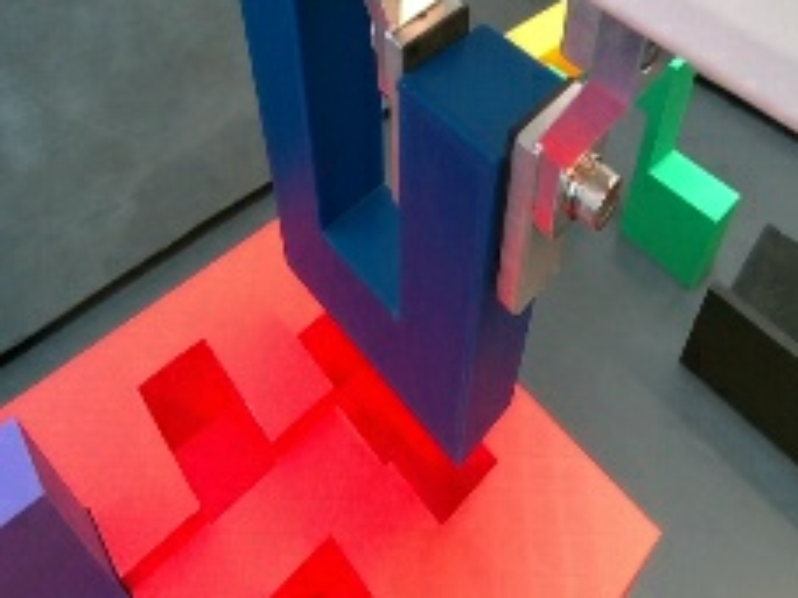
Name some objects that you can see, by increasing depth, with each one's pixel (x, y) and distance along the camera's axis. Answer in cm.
green L-shaped block: [677, 211]; 35.1 cm
yellow block: [540, 36]; 46.4 cm

